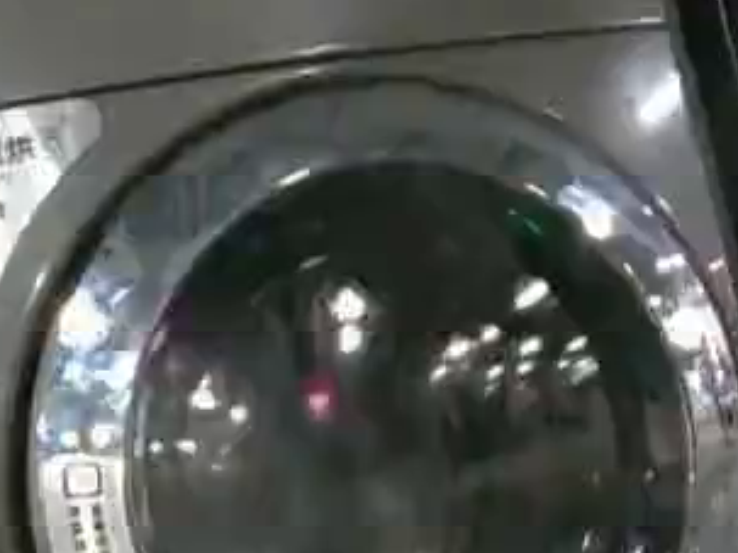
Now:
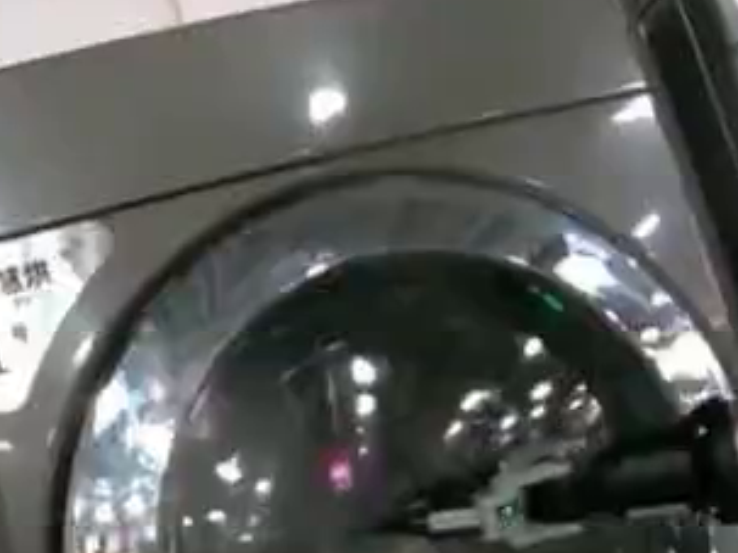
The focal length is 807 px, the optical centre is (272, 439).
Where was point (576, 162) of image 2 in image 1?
[584, 90]
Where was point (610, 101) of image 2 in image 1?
[626, 32]
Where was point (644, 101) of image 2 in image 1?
[660, 37]
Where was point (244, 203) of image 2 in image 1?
[242, 98]
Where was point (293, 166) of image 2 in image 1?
[292, 64]
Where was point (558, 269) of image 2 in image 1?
[561, 198]
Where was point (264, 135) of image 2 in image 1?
[268, 29]
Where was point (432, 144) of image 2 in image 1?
[441, 58]
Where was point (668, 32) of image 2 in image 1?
out of view
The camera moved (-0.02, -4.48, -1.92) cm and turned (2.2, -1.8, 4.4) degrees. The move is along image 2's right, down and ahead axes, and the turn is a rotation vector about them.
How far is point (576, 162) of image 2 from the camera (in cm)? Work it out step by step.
Match in image 1: (584, 90)
Lens distortion: small
Corrected for the turn = (584, 90) rotated by (-2.2, 1.8, -4.4) degrees = (582, 99)
Disparity in y = 99 - 162 = -63 px
Pixels from centre = 99 - 439 = -340 px
Depth = (focal length · move down - pixels from centre · move ahead) / disparity = (807 · (-4.48) - (-340) · (-1.92)) / (-63) = (-3615.36 - 652.8) / (-63) = -4268.16 / (-63) = 67.7 cm
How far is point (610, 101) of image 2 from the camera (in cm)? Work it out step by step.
Match in image 1: (626, 32)
Lens distortion: small
Corrected for the turn = (626, 32) rotated by (-2.2, 1.8, -4.4) degrees = (618, 38)
Disparity in y = 38 - 101 = -63 px
Pixels from centre = 38 - 439 = -401 px
Depth = (focal length · move down - pixels from centre · move ahead) / disparity = (807 · (-4.48) - (-401) · (-1.92)) / (-63) = (-3615.36 - 769.92) / (-63) = -4385.28 / (-63) = 69.6 cm
